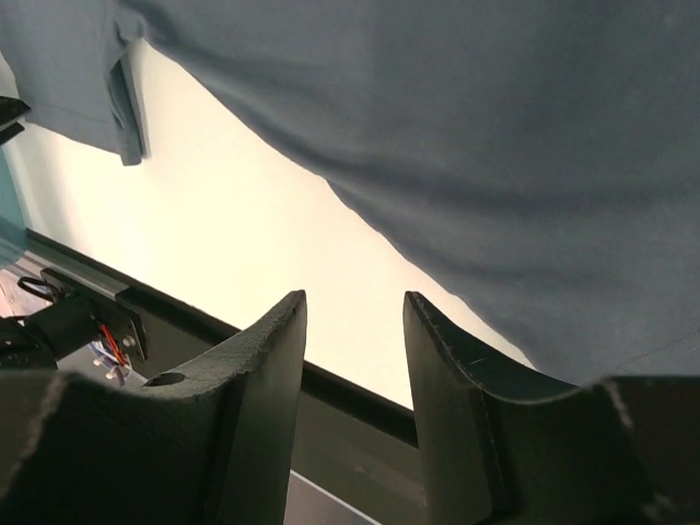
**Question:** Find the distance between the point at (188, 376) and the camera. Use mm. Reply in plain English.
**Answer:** From the look of it, the point at (188, 376) is 78 millimeters from the camera.

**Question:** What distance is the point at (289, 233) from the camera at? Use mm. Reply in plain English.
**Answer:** The depth of the point at (289, 233) is 300 millimeters.

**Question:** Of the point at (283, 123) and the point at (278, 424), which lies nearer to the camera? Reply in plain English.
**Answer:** Of the point at (283, 123) and the point at (278, 424), the shallower in depth is the point at (278, 424).

